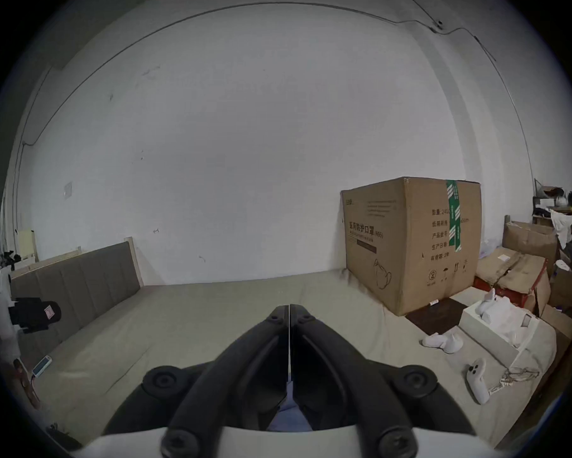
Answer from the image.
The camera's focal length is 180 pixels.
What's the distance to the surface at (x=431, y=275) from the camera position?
Its depth is about 506 millimeters.
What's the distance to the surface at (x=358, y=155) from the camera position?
Its depth is about 1033 millimeters.
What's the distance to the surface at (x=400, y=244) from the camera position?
Its depth is about 530 millimeters.
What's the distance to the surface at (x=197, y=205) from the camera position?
Its depth is about 1034 millimeters.
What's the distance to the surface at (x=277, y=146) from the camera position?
Its depth is about 1016 millimeters.
